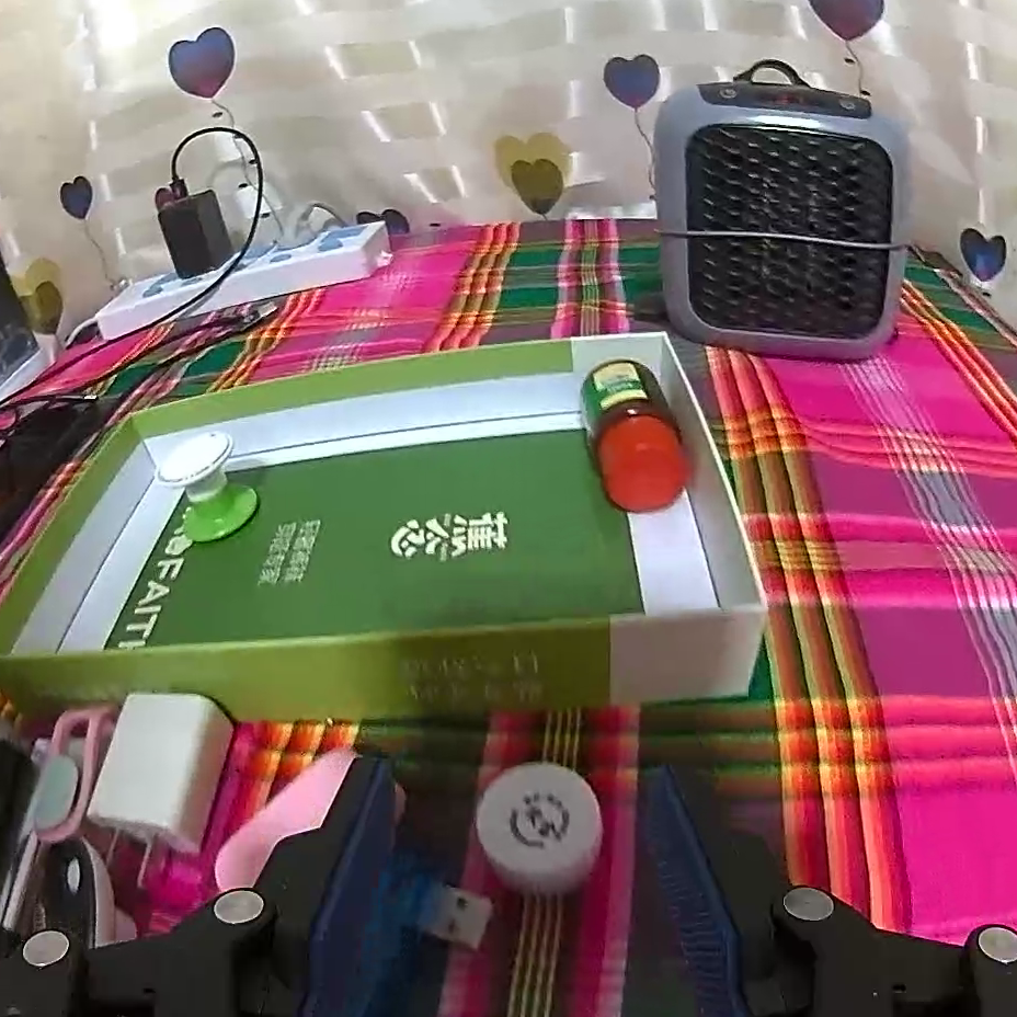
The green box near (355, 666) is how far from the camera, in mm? About 162 millimetres from the camera.
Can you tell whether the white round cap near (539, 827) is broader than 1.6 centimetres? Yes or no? yes
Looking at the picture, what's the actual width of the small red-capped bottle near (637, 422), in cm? About 3.0 centimetres across.
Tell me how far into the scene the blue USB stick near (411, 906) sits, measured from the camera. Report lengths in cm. Depth: 13.4 centimetres.
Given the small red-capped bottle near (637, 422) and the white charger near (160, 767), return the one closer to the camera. Pretty sure it's the white charger.
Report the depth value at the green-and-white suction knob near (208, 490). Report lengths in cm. Roughly 23.5 centimetres.
